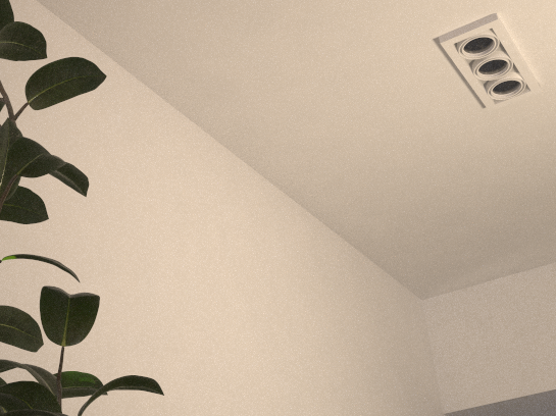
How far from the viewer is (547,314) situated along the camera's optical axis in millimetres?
6054

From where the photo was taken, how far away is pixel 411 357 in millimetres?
5947

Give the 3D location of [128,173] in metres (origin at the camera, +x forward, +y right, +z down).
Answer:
(3.63, -0.61, -0.14)

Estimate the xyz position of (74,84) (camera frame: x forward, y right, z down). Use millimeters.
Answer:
(2066, -471, -288)

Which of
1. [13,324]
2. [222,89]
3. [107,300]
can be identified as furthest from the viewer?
[222,89]

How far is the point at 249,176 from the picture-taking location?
183 inches

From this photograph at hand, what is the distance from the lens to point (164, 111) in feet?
13.4

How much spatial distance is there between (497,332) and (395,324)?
777 millimetres

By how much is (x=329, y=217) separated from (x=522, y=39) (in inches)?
66.7

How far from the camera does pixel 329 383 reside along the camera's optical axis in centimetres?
469

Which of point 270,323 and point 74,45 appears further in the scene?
point 270,323

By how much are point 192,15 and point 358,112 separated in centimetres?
108

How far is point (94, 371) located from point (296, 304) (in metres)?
1.76

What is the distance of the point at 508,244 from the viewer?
5834 millimetres

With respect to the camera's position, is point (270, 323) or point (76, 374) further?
point (270, 323)

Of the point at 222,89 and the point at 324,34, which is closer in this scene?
the point at 324,34

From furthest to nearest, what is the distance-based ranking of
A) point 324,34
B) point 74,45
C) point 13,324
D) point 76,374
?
1. point 324,34
2. point 74,45
3. point 76,374
4. point 13,324

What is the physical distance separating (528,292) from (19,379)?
4.24 metres

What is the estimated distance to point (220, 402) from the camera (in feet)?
12.2

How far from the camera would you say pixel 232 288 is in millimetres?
4100

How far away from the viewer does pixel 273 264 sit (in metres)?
4.57

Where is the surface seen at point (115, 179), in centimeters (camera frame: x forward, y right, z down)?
(354, -64, -11)

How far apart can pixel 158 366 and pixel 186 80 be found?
131 cm
